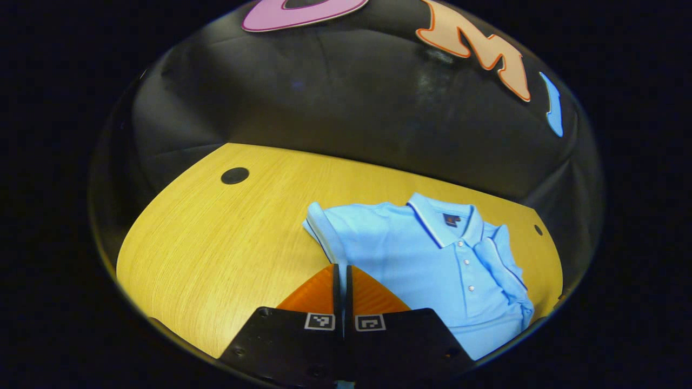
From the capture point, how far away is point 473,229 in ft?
0.729

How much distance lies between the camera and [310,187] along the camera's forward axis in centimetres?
25.8

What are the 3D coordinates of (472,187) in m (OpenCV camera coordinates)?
(0.328, -0.028, 0.361)

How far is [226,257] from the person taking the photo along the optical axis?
142 millimetres

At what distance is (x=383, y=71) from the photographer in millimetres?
205

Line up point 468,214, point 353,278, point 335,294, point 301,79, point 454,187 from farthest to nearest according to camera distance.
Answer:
point 454,187 > point 468,214 > point 301,79 > point 353,278 > point 335,294

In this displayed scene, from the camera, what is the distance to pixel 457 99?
0.719ft

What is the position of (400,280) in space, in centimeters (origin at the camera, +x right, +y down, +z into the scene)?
(6.0, 10.4, 16.3)

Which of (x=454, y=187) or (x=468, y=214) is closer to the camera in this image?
(x=468, y=214)

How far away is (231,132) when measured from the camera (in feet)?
0.984

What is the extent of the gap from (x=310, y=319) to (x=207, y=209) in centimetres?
22.2

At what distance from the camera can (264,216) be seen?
0.649 ft

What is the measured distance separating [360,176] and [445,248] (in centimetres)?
19.4

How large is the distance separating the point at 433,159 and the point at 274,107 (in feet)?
1.099

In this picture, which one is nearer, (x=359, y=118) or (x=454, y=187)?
(x=359, y=118)

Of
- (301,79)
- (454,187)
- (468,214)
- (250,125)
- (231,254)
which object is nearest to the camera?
(231,254)

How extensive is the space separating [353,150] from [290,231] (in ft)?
0.714

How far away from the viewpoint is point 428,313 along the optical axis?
0.197 ft

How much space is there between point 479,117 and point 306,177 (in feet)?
1.200

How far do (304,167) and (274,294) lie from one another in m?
0.239

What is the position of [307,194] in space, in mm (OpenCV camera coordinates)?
(-57, -5, 246)

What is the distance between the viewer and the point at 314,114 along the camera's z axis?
274mm

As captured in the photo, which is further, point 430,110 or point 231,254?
point 430,110
